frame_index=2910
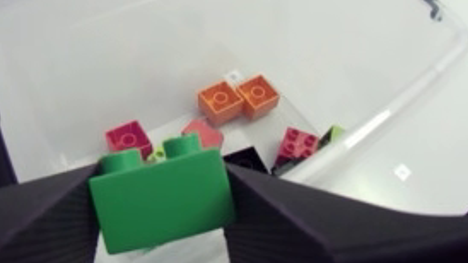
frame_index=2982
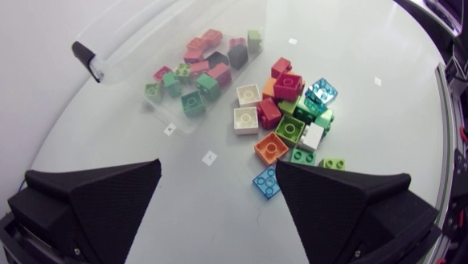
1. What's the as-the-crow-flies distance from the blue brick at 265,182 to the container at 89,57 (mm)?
225 millimetres
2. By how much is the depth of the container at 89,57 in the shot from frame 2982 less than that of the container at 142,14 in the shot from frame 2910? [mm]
154 millimetres
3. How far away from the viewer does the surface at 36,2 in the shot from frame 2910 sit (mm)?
204 millimetres
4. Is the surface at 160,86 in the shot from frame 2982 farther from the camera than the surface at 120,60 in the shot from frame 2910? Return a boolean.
false
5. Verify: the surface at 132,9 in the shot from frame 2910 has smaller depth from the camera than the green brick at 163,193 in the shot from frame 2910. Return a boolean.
false
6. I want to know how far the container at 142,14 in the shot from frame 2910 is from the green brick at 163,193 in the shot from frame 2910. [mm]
208 millimetres
